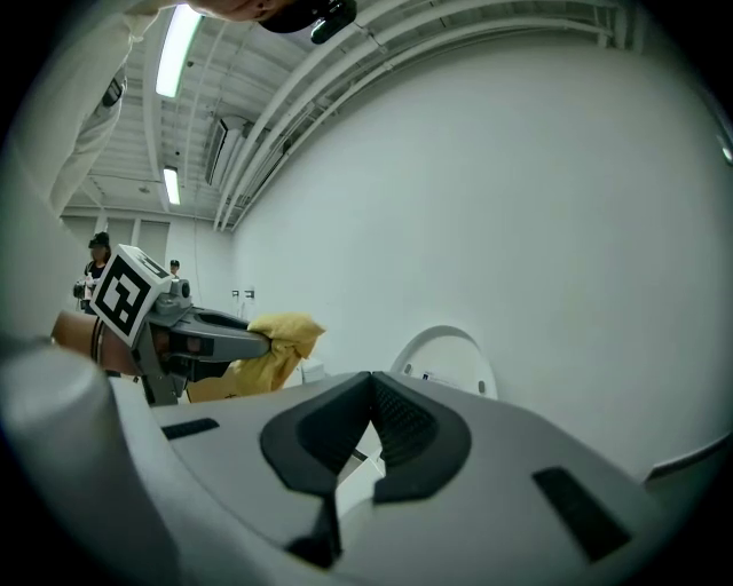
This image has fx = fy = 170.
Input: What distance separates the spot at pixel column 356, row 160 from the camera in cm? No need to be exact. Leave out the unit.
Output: 90
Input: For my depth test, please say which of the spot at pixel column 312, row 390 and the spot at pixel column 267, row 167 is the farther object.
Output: spot at pixel column 267, row 167
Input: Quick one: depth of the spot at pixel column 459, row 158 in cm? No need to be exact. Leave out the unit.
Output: 54
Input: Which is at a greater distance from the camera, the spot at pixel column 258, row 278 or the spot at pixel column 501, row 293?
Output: spot at pixel column 258, row 278
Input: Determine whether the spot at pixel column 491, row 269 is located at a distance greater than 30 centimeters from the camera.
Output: Yep
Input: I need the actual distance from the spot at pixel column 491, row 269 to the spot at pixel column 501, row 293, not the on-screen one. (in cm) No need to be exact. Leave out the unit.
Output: 8
